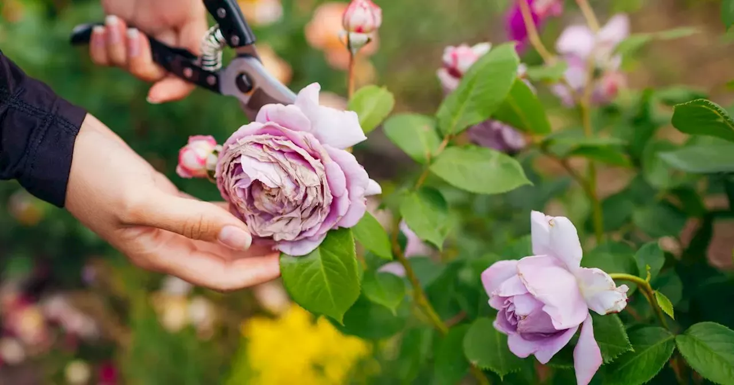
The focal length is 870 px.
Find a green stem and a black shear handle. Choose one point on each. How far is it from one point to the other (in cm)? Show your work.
Green stem: at (425, 302), depth ≈ 51.0 cm
Black shear handle: at (164, 59), depth ≈ 56.8 cm
Offset across the image ≈ 22.6 cm
Depth offset = 56.8 - 51.0 = 5.8 cm
Distance = sqrt(offset across the image^2 + depth offset^2) = sqrt(22.6^2 + 5.8^2) = 23.3 cm
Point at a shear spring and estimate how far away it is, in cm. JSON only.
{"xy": [212, 49], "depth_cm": 52.5}
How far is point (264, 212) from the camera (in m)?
0.46
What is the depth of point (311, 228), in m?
0.45
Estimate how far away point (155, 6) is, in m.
0.58
